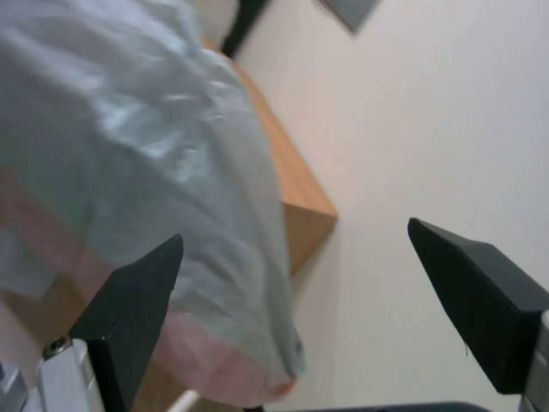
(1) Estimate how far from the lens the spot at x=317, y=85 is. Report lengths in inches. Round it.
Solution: 27 in
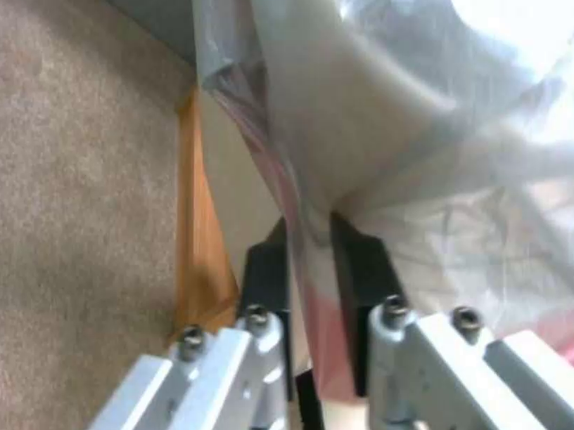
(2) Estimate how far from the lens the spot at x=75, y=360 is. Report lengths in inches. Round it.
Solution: 18 in
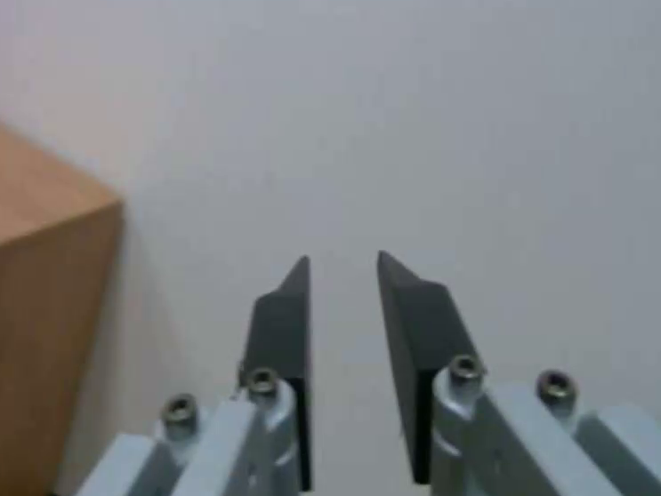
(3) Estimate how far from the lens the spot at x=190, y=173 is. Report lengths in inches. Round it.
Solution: 23 in
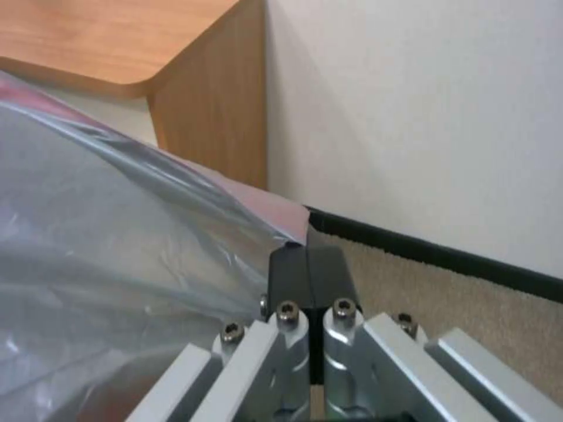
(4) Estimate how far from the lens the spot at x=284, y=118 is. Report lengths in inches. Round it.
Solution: 26 in
